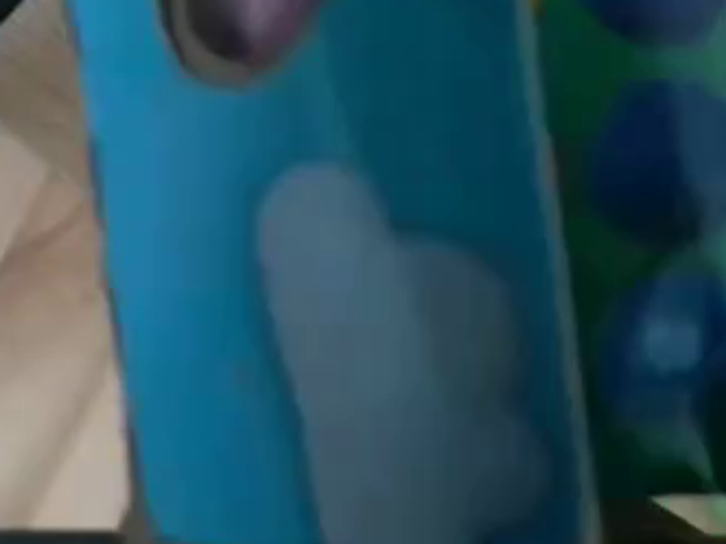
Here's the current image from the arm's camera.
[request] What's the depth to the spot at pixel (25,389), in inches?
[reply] ~10.3 in
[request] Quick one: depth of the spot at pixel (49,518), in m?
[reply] ~0.269 m
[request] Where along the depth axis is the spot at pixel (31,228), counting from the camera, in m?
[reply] ~0.258 m
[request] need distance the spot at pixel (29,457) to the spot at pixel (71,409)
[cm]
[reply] ~2.2 cm
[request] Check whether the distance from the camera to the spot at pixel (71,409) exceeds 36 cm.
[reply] no
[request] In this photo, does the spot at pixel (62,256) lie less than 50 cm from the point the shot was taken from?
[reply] yes
